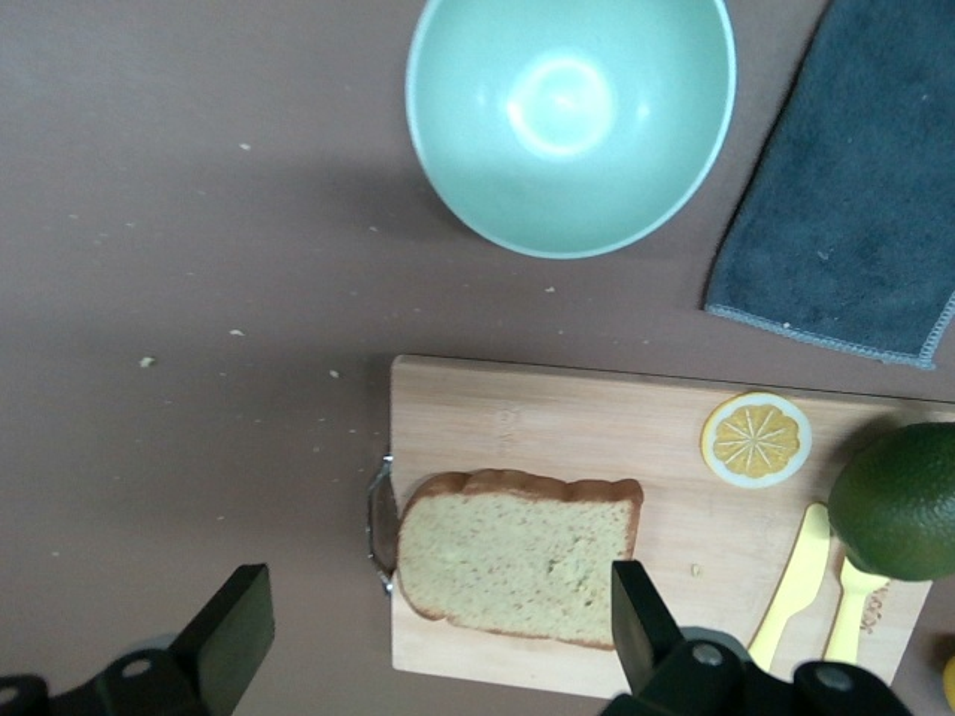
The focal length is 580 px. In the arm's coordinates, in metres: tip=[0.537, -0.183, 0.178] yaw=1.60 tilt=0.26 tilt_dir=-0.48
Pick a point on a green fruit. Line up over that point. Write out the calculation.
Green fruit: at (893, 492)
Where the gripper would land: (500, 354)
Error right in the image ≈ 0.193 m
Error up in the image ≈ -0.041 m
Image right, in the arm's axes = (cos(yaw), sin(yaw)) = (cos(1.60), sin(1.60)) = (-0.029, 1.000)
Image up, in the arm's axes = (-sin(yaw), cos(yaw)) = (-1.000, -0.029)
Move = error right × image right + error up × image up = 0.193 × (-0.029, 1.000) + (-0.041) × (-1.000, -0.029) = (0.035, 0.194) m
New position = tip + move = (0.537, -0.183) + (0.035, 0.194) = (0.572, 0.011) m
Length of the move = √(0.035² + 0.194²) = 0.197 m
Lined up before the move (within 0.02 m)? 0.197 ≥ 0.02, so no
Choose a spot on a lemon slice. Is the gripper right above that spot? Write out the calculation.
Lemon slice: at (757, 436)
Where the gripper would land: (500, 354)
Error right in the image ≈ 0.145 m
Error up in the image ≈ -0.037 m
Image right, in the arm's axes = (cos(yaw), sin(yaw)) = (cos(1.60), sin(1.60)) = (-0.029, 1.000)
Image up, in the arm's axes = (-sin(yaw), cos(yaw)) = (-1.000, -0.029)
Move = error right × image right + error up × image up = 0.145 × (-0.029, 1.000) + (-0.037) × (-1.000, -0.029) = (0.033, 0.146) m
New position = tip + move = (0.537, -0.183) + (0.033, 0.146) = (0.570, -0.037) m
Length of the move = √(0.033² + 0.146²) = 0.150 m
Lined up (within 0.02 m)? 0.150 ≥ 0.02, so no
